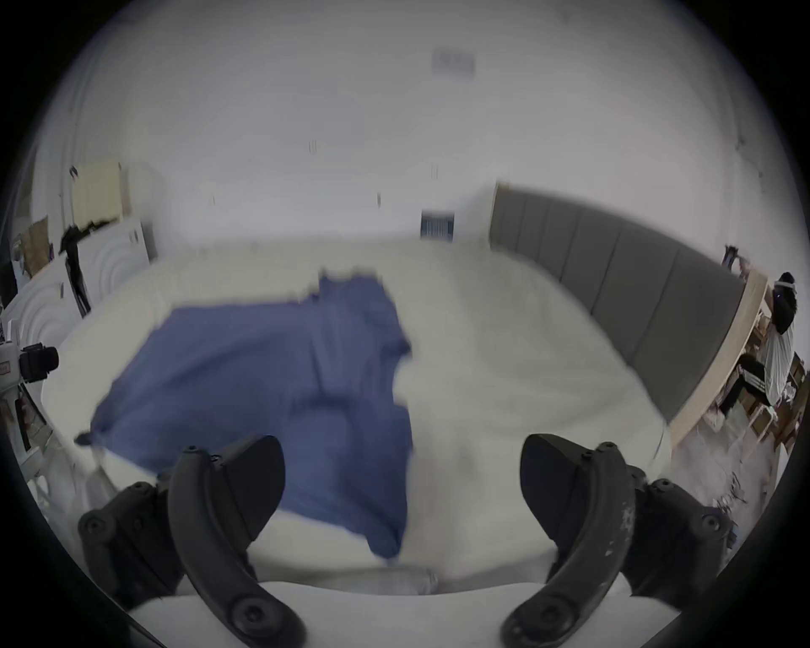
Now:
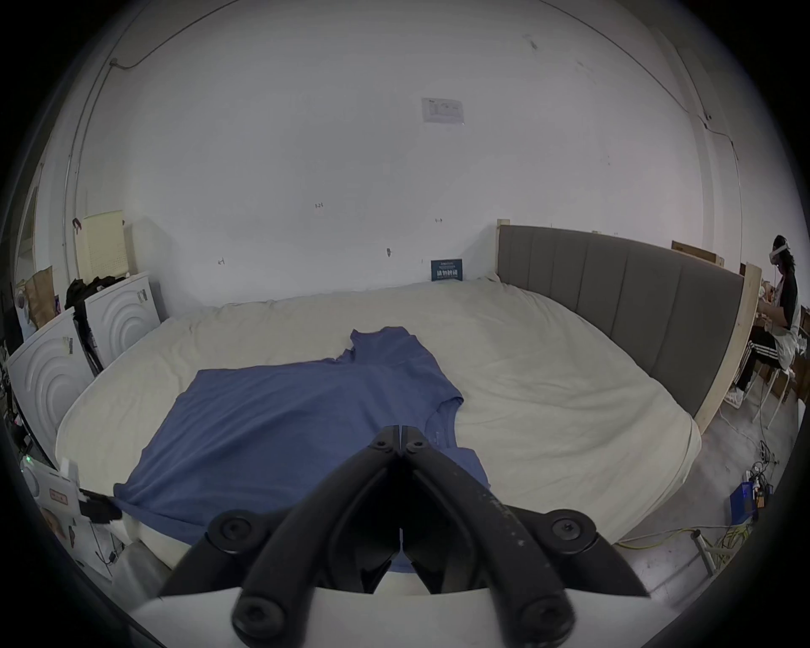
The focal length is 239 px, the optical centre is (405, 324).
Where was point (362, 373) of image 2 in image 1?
[320, 315]
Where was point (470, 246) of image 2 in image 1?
[466, 201]
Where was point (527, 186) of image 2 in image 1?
[534, 153]
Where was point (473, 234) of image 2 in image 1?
[469, 193]
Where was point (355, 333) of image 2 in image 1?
[323, 279]
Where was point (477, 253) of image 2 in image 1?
[472, 209]
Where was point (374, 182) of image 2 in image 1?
[371, 130]
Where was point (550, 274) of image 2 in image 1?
[539, 242]
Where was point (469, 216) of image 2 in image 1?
[467, 174]
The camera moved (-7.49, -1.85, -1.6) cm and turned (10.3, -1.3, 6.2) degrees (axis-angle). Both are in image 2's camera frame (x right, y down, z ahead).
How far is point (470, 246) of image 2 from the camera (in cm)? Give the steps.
Match in image 1: (466, 201)
Lens distortion: too large to triangulate
Depth ≈ 123.9 cm
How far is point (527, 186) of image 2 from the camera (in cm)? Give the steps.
Match in image 1: (534, 153)
Lens distortion: too large to triangulate
Depth ≈ 112.6 cm
